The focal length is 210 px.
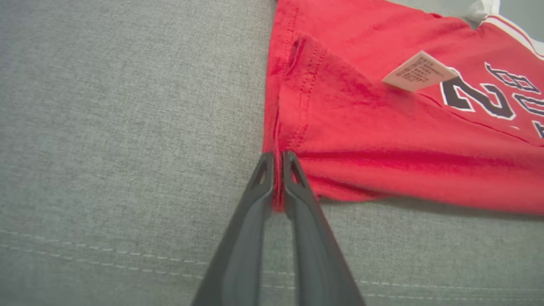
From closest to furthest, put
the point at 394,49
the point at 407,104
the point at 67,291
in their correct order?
1. the point at 67,291
2. the point at 407,104
3. the point at 394,49

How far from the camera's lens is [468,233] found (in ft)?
0.405

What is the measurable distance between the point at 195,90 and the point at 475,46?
0.964 feet

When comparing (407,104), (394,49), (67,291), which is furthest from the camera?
(394,49)

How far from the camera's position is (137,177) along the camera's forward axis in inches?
4.12

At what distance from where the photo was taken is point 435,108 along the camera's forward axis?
15.3 centimetres

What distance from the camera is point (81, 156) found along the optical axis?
0.103m

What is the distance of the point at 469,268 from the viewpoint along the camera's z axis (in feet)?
0.387

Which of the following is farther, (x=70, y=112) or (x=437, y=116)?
(x=437, y=116)

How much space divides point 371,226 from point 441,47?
20.1cm

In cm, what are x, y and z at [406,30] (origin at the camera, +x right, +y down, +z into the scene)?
(13.6, -11.6, 20.2)

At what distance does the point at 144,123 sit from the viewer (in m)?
0.114

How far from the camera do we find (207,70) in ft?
0.444

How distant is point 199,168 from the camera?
0.364 feet

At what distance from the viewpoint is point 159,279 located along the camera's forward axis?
3.82 inches

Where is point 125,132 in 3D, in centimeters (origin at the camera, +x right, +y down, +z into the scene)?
(-7.9, -0.7, 11.1)

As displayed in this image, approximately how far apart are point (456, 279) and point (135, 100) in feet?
0.710

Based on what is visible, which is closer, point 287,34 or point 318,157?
point 318,157

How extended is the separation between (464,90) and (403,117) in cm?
8.6

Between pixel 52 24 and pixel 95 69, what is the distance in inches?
2.35

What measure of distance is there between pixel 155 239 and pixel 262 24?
169 mm

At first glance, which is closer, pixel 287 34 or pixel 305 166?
pixel 305 166

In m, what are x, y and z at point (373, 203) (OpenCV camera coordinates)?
(0.061, 0.034, 0.121)
